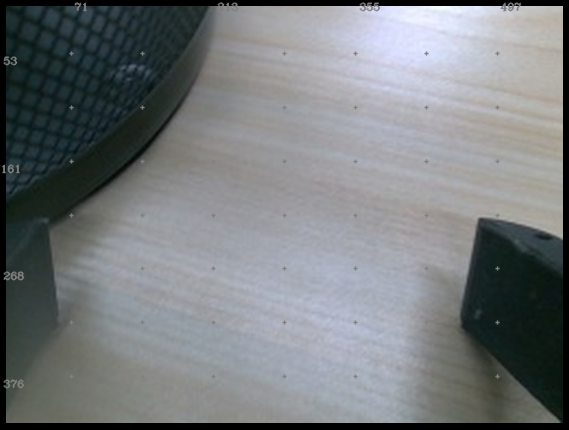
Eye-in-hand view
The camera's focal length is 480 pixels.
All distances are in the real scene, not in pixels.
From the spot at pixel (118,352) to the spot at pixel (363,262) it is 2.3 inches.
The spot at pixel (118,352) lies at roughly 3.9 inches from the camera.
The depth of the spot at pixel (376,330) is 4.3 inches.
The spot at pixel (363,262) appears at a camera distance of 4.5 inches.
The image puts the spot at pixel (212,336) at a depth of 4.1 inches.
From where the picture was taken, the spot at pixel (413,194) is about 4.9 inches away.
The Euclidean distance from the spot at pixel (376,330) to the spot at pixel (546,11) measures 4.7 inches.
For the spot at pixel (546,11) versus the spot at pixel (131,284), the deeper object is the spot at pixel (546,11).
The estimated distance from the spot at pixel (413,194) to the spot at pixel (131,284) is 2.8 inches.
